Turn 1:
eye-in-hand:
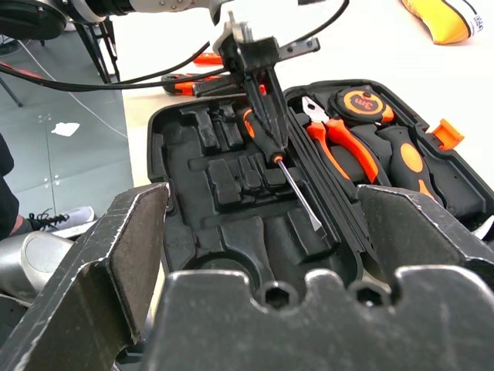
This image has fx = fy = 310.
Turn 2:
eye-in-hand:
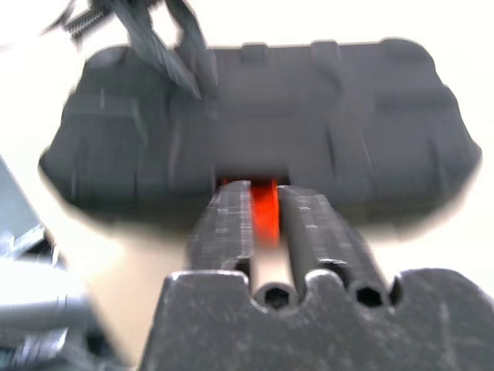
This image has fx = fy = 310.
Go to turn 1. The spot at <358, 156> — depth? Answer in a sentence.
The spot at <358, 156> sits 29.9 centimetres from the camera.

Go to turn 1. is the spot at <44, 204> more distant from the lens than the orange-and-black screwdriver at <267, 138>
yep

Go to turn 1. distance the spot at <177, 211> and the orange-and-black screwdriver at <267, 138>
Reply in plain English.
Straight-line distance, the spot at <177, 211> to the orange-and-black screwdriver at <267, 138>: 11.1 centimetres.

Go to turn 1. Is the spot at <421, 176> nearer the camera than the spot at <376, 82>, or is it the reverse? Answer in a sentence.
Of the spot at <376, 82> and the spot at <421, 176>, the one nearer the lens is the spot at <421, 176>.

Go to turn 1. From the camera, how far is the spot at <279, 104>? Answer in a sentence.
From the lens, the spot at <279, 104> is about 28.4 centimetres away.

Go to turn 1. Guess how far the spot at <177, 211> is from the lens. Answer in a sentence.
From where the picture was taken, the spot at <177, 211> is about 25.1 centimetres away.

